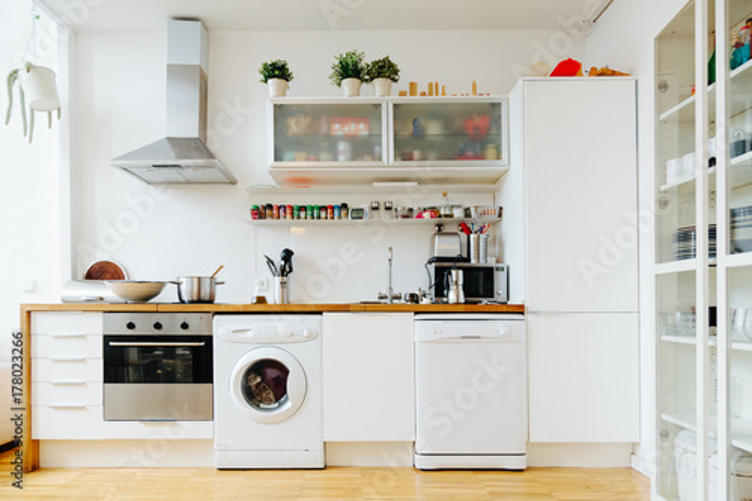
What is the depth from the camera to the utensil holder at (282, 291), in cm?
373.8
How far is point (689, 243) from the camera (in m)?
2.33
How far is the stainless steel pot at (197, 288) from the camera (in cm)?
347.3
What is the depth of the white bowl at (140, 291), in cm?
343.0
